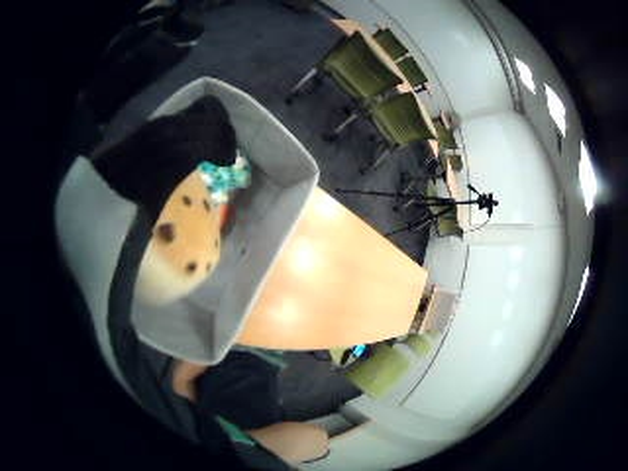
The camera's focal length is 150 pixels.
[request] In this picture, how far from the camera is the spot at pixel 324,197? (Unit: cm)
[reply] 39.4 cm
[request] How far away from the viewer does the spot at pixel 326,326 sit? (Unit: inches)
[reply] 15.6 in
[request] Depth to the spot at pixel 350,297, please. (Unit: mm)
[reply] 430 mm
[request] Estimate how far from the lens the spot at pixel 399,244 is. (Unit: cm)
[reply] 178.2 cm
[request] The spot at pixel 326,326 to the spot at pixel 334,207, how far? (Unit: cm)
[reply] 36.0 cm
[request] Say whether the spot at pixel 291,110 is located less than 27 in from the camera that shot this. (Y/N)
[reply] N
